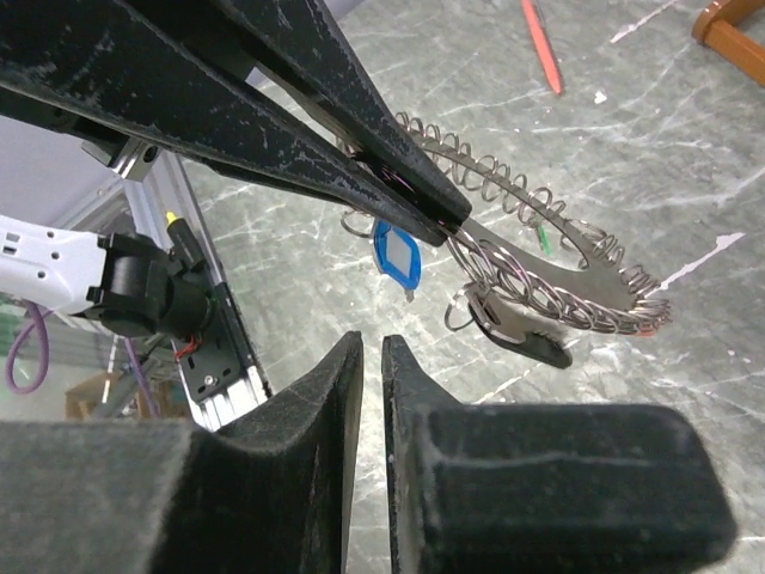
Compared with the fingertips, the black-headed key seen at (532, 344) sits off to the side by five centimetres to the right.
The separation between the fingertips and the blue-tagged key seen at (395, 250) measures four centimetres.
